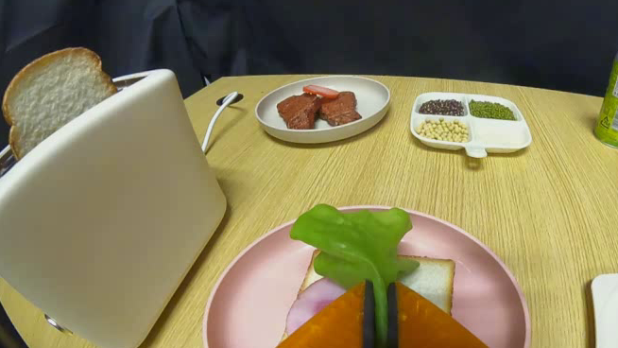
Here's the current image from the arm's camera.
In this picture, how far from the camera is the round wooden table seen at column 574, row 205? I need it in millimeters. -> ~234 millimeters.
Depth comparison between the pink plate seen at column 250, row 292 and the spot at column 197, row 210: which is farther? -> The spot at column 197, row 210.
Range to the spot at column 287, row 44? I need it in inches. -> ~31.4 inches.
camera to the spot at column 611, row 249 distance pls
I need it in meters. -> ~0.173 meters.
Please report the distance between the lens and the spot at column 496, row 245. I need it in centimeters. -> ~22.5 centimeters.
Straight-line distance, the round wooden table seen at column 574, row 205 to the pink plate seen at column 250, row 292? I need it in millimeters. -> ~322 millimeters.
